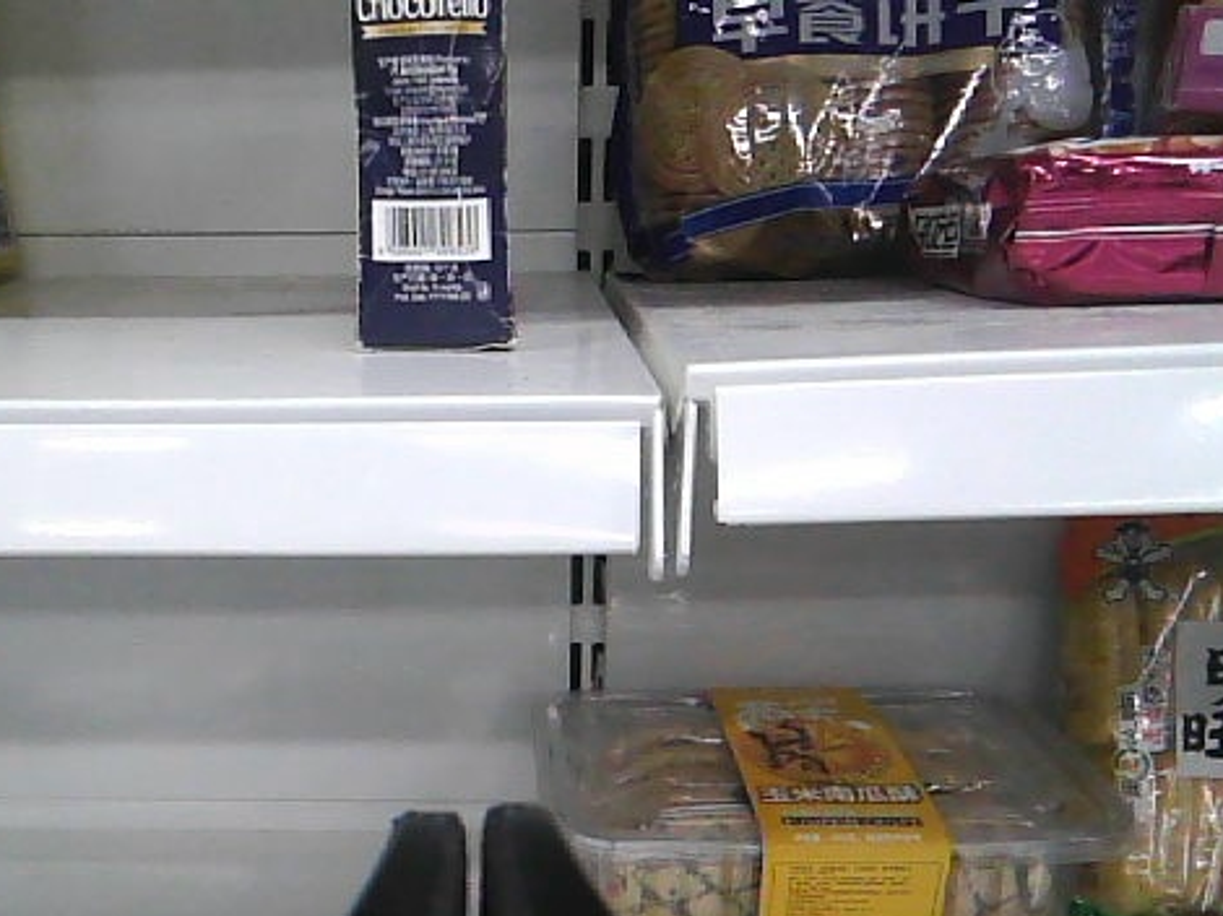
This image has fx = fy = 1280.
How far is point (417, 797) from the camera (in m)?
0.692
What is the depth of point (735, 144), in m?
0.486
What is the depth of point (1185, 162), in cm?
33.4
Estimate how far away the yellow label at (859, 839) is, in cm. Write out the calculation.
Actual size ~ 7.4 cm
Edges: (762, 851), (948, 830)
Apparent size = sqrt((948 - 762)**2 + (851 - 830)**2) = 187 px
Distance = focal length * actual size / apparent size = 1280 * 7.4 / 187 = 50.7 cm
